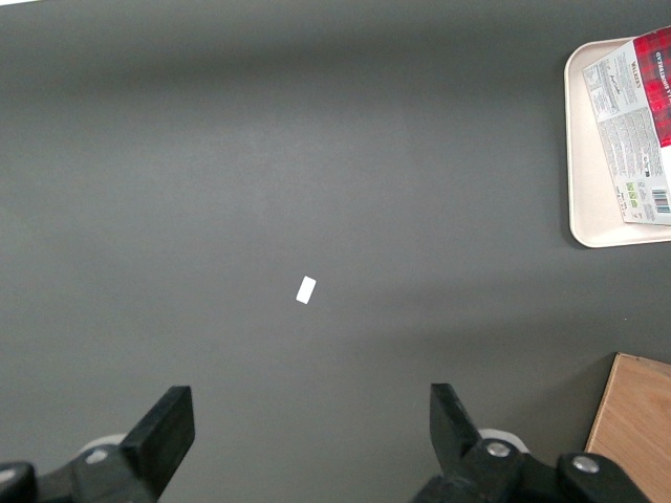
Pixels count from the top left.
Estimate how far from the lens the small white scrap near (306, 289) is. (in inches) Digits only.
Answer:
22.2
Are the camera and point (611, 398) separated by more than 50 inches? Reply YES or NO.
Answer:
NO.
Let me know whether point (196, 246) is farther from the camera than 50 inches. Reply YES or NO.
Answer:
NO.
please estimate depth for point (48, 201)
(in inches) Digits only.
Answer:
22.1
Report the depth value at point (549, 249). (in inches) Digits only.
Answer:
21.4
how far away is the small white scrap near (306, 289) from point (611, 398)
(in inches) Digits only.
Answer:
17.3
